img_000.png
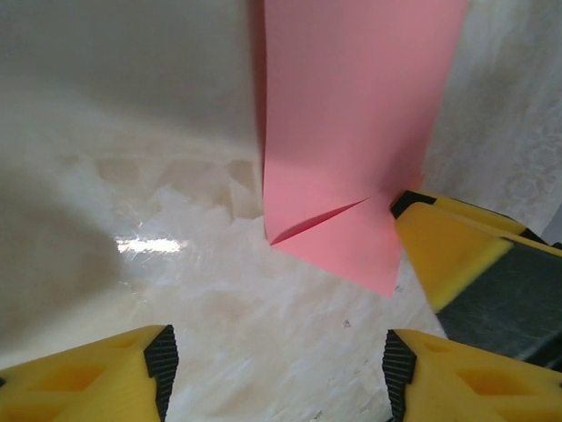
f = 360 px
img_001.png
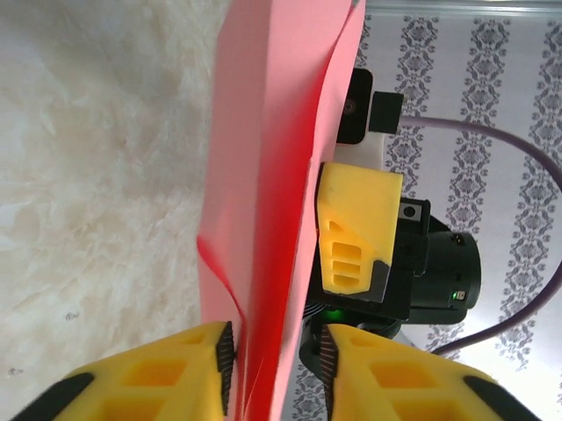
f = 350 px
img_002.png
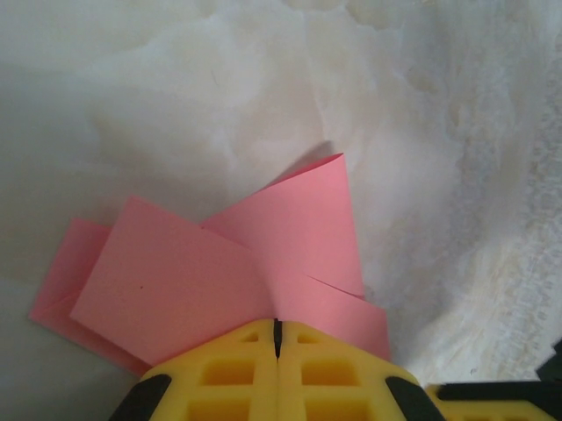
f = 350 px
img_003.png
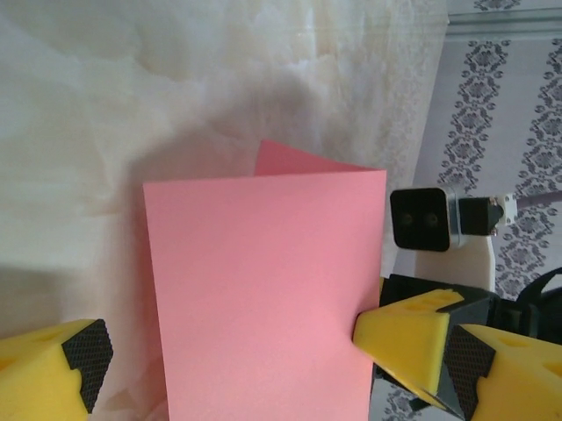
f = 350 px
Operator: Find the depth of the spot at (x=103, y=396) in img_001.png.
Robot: 58mm.
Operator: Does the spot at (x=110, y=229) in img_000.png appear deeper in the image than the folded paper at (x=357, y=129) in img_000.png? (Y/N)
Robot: N.
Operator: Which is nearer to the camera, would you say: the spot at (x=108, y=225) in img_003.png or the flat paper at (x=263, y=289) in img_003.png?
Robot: The spot at (x=108, y=225) in img_003.png.
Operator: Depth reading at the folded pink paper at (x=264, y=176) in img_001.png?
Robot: 93mm.
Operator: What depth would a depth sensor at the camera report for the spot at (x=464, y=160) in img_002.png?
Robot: 163mm.
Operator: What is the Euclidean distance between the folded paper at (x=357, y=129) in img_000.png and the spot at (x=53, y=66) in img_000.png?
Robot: 101mm.
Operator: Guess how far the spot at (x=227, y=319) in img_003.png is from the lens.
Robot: 118mm.
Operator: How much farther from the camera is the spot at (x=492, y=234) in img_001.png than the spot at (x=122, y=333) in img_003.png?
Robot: 568mm.
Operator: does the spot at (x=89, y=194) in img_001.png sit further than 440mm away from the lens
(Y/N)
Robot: N.
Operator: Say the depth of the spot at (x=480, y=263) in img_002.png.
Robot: 207mm.
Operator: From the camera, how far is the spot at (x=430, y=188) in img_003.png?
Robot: 210mm.
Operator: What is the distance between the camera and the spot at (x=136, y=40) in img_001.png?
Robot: 316mm.
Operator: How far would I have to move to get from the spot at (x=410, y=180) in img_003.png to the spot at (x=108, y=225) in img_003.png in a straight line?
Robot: 583mm.
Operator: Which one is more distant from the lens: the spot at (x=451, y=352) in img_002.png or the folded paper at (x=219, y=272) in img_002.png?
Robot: The spot at (x=451, y=352) in img_002.png.
